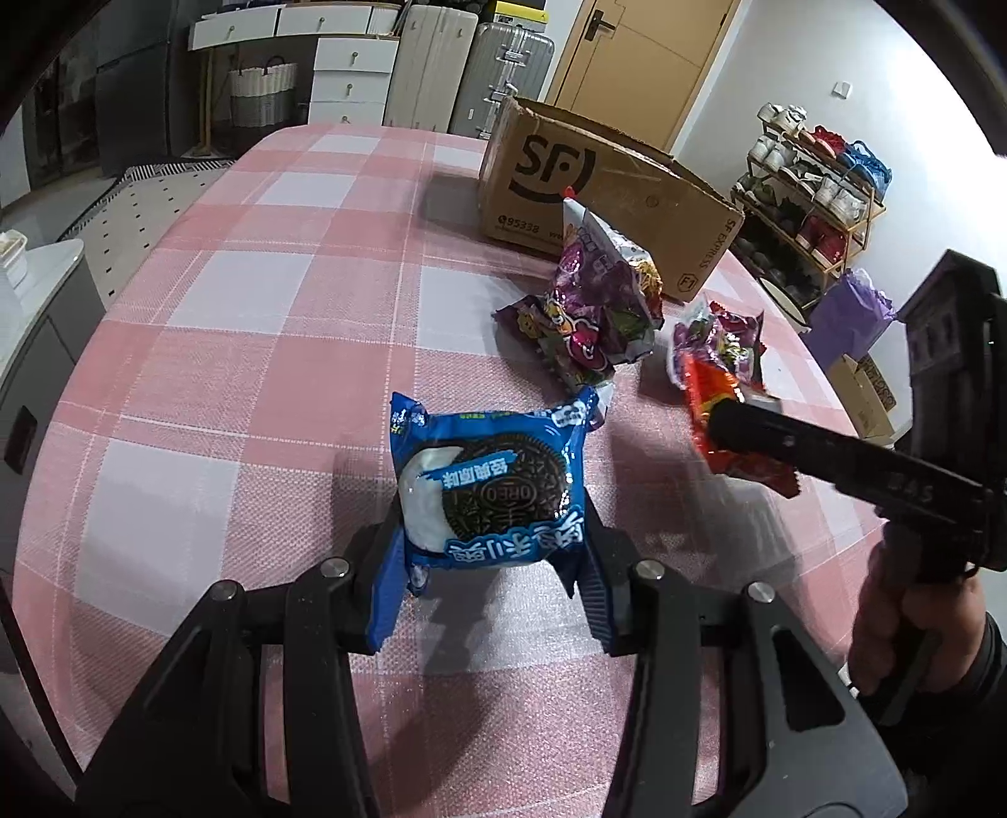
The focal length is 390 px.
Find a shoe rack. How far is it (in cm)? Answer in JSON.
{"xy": [774, 131], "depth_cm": 115.4}
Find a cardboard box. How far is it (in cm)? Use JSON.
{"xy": [543, 148], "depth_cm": 22.4}
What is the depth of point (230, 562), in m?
0.108
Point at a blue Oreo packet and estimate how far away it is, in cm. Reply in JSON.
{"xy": [491, 487], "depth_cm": 9.6}
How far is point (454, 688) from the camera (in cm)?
10.4
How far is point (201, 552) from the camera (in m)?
0.105
